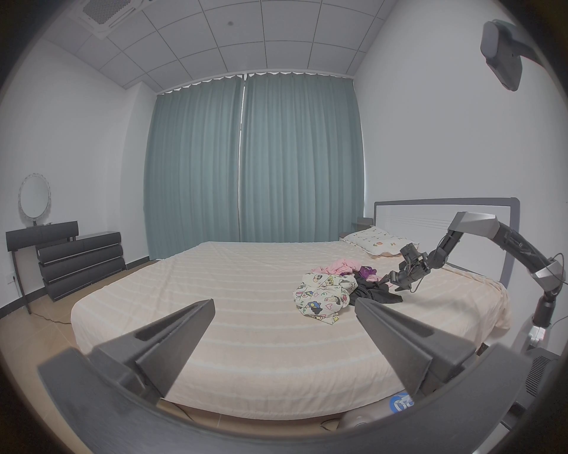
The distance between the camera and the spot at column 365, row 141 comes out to 1.78 metres.
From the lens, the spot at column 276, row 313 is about 0.50 metres away.
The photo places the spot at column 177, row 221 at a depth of 2.00 metres.
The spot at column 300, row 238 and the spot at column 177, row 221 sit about 1.81 metres from each other.
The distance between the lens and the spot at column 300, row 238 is 2.03 metres.
